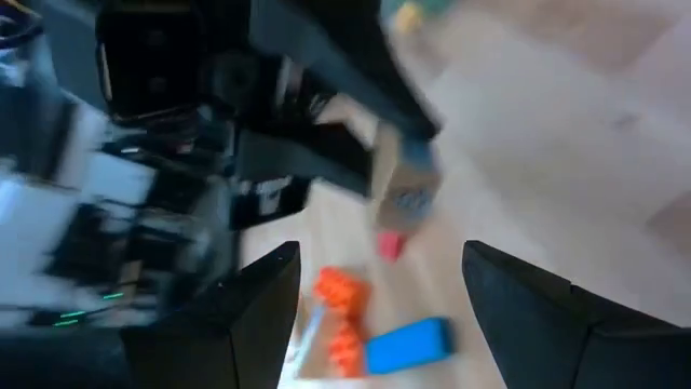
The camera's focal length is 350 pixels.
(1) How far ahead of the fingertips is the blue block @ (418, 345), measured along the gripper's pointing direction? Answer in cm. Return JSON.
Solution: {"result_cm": 9.1}
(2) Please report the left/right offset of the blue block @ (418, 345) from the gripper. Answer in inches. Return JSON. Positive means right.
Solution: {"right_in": 1.4}
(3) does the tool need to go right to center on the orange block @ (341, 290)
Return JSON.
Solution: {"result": false}
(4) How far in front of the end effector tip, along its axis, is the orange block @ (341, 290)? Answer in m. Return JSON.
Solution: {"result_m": 0.178}
